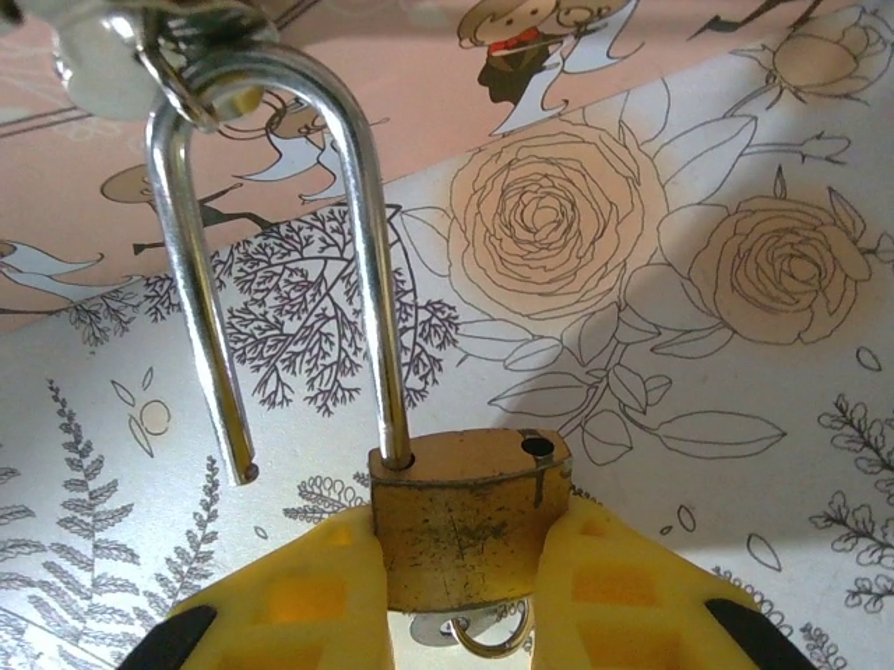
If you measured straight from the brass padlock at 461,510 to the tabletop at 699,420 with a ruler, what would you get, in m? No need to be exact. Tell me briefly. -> The brass padlock at 461,510 and the tabletop at 699,420 are 0.05 m apart.
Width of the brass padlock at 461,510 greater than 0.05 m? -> No.
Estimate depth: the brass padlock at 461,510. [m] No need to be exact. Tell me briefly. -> The camera is separated from the brass padlock at 461,510 by 0.08 m.
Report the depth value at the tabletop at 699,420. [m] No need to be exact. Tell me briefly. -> The tabletop at 699,420 is at a depth of 0.09 m.
